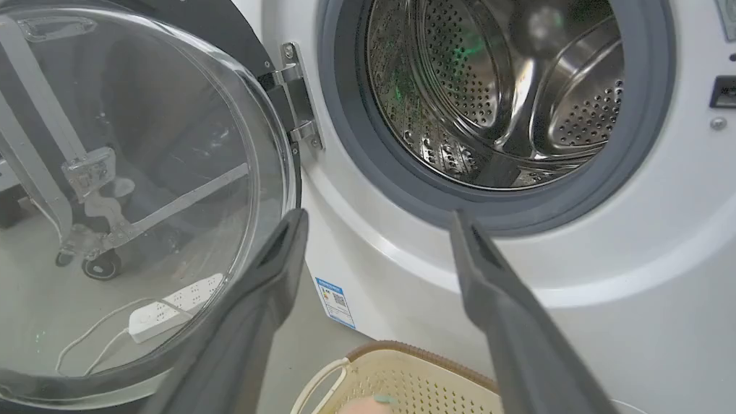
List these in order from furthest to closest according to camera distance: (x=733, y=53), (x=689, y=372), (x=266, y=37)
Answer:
(x=266, y=37)
(x=689, y=372)
(x=733, y=53)

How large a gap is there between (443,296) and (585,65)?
16.82 inches

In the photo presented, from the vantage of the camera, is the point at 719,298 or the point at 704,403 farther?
the point at 704,403

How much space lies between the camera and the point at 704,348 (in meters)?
0.296

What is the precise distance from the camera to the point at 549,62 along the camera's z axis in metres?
0.587

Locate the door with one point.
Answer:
(90, 195)

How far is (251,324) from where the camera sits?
0.075m

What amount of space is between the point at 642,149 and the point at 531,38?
0.409m

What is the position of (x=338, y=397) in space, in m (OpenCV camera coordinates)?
(-0.040, 0.256, 0.479)

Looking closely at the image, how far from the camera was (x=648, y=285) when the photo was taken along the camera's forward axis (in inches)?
11.81

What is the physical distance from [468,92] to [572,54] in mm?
184

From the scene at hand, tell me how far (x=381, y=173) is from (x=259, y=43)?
210 millimetres

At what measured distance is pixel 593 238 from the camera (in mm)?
327

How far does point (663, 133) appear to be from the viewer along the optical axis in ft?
0.834

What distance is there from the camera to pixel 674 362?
320 millimetres

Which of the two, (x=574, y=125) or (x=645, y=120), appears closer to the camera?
(x=645, y=120)

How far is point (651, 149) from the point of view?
0.266 m

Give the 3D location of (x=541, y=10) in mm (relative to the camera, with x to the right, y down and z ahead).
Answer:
(276, -312, 549)
